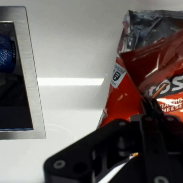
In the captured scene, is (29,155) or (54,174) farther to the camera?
(29,155)

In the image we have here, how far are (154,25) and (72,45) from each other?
12.6 centimetres

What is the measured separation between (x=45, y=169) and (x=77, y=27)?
18.9cm

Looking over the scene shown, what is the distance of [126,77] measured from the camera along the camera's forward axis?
15.2 centimetres

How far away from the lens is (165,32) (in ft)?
0.46

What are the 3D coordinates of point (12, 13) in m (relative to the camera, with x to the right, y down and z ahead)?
(-0.092, -0.092, 0.233)

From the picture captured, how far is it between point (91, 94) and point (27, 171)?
184mm

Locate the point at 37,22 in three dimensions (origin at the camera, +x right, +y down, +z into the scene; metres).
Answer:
(-0.064, -0.084, 0.237)

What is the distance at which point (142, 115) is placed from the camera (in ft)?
0.44

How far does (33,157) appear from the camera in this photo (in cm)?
32.1

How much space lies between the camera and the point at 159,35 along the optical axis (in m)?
0.14

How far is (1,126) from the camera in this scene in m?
0.30

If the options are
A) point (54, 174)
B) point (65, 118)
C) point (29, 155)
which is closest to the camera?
point (54, 174)

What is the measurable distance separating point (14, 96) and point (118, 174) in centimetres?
53.1

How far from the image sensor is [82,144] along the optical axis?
100 mm

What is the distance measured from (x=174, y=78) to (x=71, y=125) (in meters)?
0.19

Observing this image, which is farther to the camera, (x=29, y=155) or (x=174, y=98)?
(x=29, y=155)

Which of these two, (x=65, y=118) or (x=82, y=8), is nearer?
(x=82, y=8)

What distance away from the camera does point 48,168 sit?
0.08 metres

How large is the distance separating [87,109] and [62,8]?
13.7 cm

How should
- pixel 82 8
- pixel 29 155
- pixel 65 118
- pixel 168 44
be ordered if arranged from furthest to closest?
pixel 29 155 → pixel 65 118 → pixel 82 8 → pixel 168 44

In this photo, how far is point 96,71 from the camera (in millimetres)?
254

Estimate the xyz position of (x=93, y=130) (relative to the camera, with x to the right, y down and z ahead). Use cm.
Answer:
(0.4, 6.1, 29.3)
